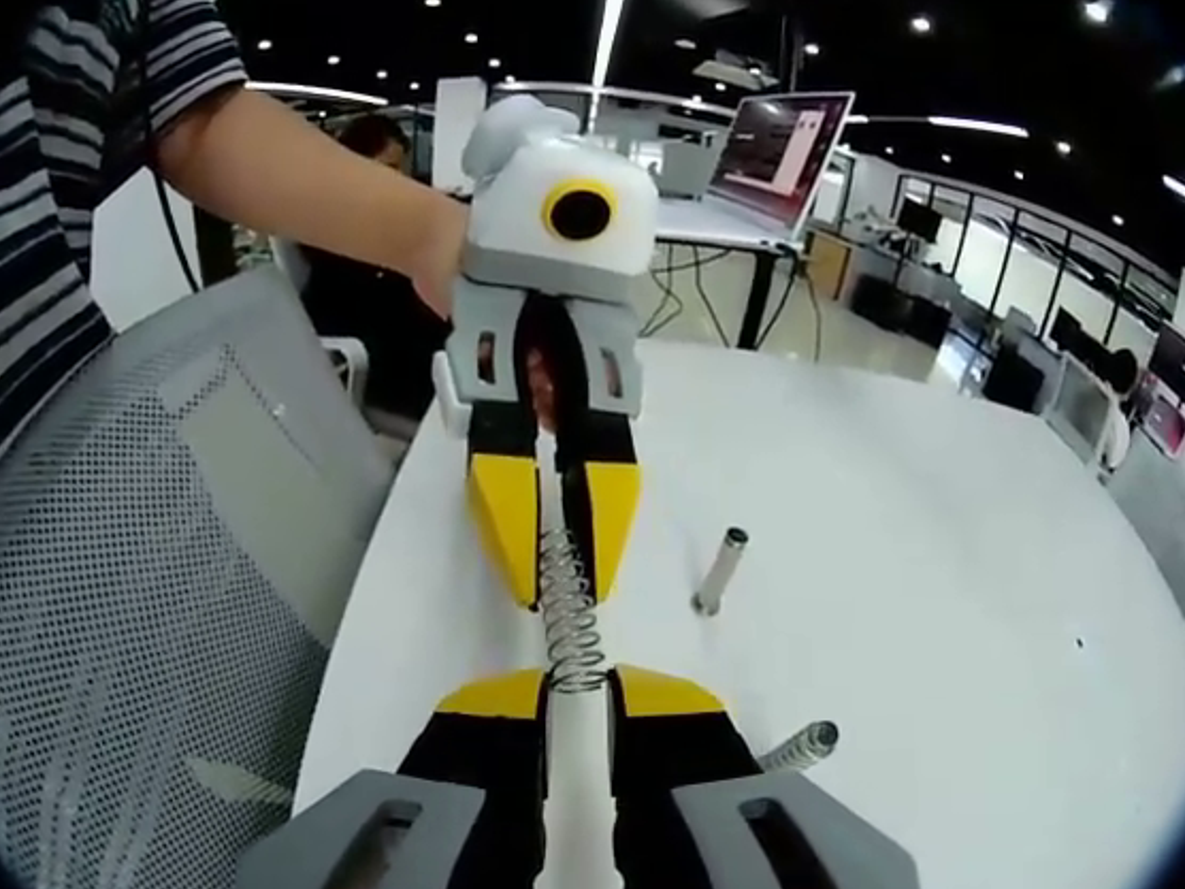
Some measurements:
[INFO] deeper object, the spring near 567,604 vs the metal pin near 708,597: the metal pin
[INFO] the spring near 567,604 grasp width: 1.5 cm
[INFO] direct distance the spring near 567,604–the metal pin near 708,597: 12.7 cm
